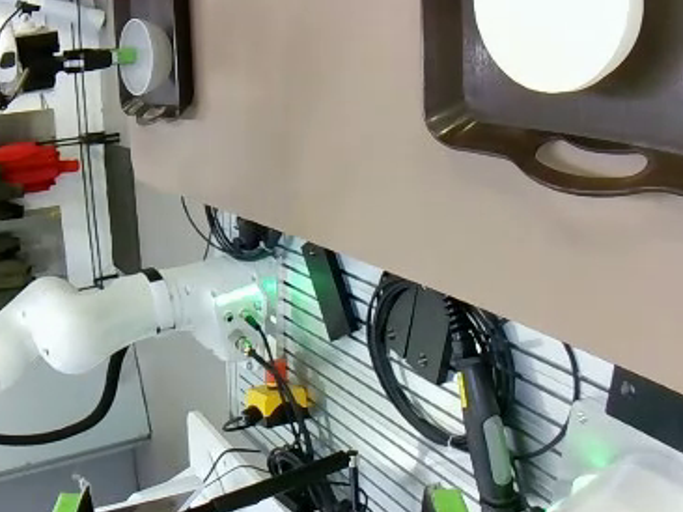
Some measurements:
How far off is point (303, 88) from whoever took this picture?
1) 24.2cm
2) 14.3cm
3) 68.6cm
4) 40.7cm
3)
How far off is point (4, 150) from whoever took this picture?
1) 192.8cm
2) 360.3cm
2)
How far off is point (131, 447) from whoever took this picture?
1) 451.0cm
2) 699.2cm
1)
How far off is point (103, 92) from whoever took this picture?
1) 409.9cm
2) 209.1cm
1)
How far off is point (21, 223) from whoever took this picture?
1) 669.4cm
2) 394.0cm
2)
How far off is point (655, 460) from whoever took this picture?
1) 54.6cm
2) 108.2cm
1)
